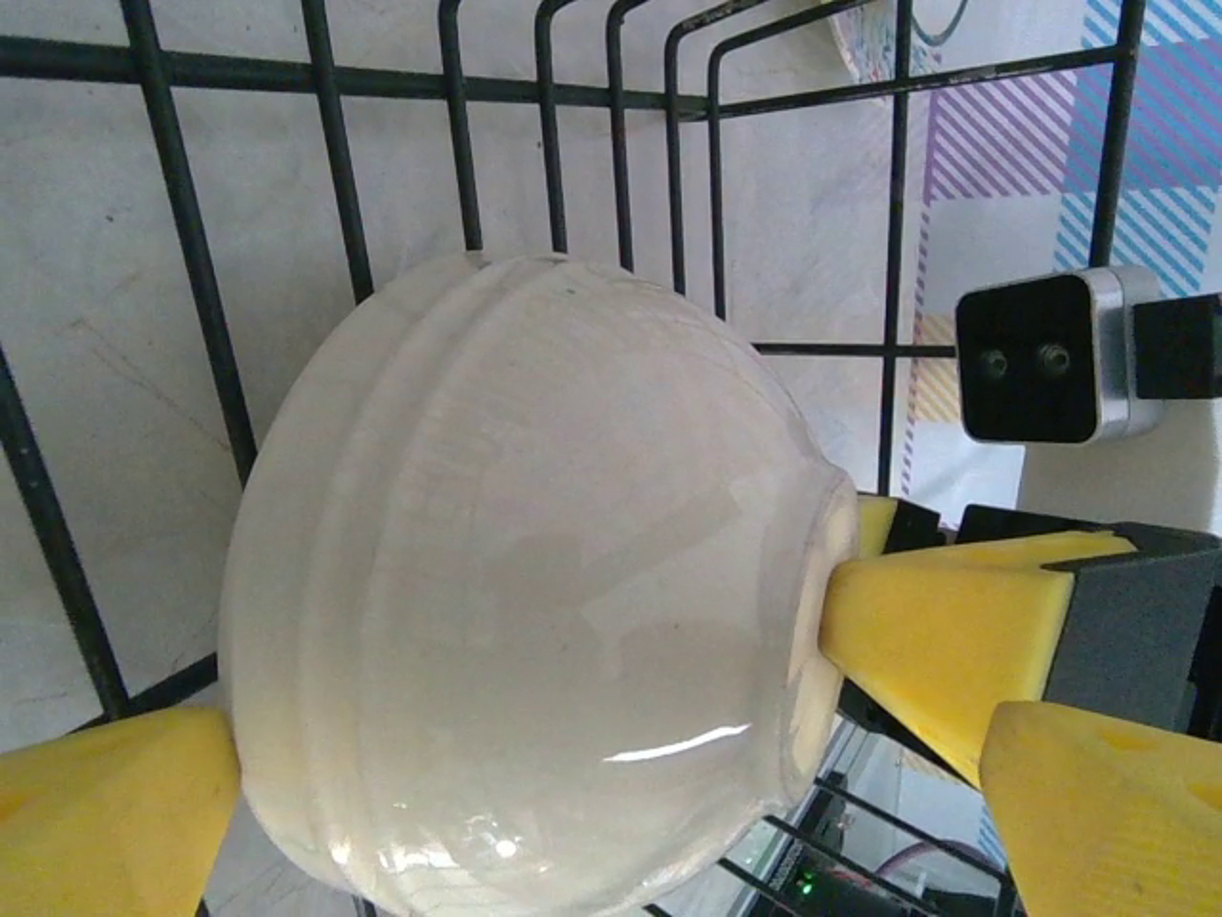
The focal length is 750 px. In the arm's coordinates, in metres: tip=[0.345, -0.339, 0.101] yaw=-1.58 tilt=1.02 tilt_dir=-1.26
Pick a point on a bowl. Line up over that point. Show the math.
Bowl: at (533, 595)
Going straight down, the gripper lands at: (606, 744)
Offset right in the image ~ -0.008 m
Offset up in the image ~ 0.021 m
Image right, in the arm's axes = (cos(yaw), sin(yaw)) = (cos(-1.58), sin(-1.58)) = (-0.009, -1.000)
Image up, in the arm's axes = (-sin(yaw), cos(yaw)) = (1.000, -0.009)
Move = offset right * image right + offset up * image up = -0.008 * (-0.009, -1.000) + 0.021 * (1.000, -0.009) = (0.021, 0.008) m
Target = tip + move = (0.345, -0.339) + (0.021, 0.008) = (0.366, -0.331) m
Length of the move = sqrt(0.021**2 + 0.008**2) = 0.022 m
Lined up before moving (within 0.02 m)? 0.022 >= 0.02, so no
